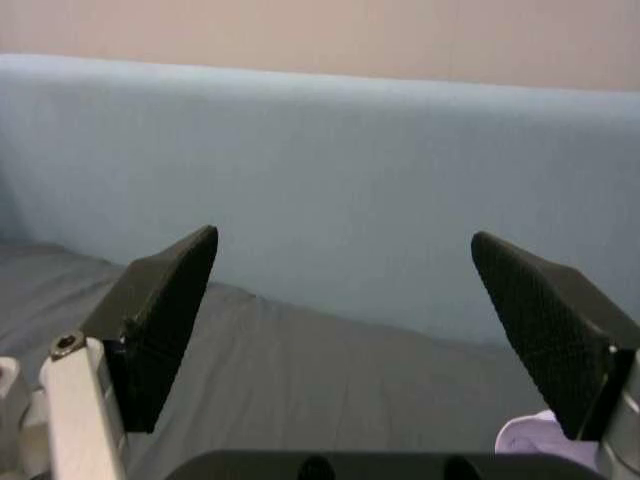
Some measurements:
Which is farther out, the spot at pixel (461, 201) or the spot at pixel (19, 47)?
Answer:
Given the spot at pixel (461, 201) and the spot at pixel (19, 47), the farther one from the lens is the spot at pixel (19, 47).
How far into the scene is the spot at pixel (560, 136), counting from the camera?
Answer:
The depth of the spot at pixel (560, 136) is 55.6 centimetres.
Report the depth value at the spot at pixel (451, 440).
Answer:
The spot at pixel (451, 440) appears at a camera distance of 43.1 centimetres.
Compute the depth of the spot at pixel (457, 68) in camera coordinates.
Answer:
The spot at pixel (457, 68) sits 66.8 centimetres from the camera.
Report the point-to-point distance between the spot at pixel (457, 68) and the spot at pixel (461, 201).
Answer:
Straight-line distance, the spot at pixel (457, 68) to the spot at pixel (461, 201): 21.8 centimetres.
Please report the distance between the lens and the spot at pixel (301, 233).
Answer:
The camera is separated from the spot at pixel (301, 233) by 70.1 centimetres.
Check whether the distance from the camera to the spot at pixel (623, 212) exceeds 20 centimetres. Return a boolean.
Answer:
true
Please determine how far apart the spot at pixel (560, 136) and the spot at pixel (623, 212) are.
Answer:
The straight-line distance between the spot at pixel (560, 136) and the spot at pixel (623, 212) is 14.7 centimetres.
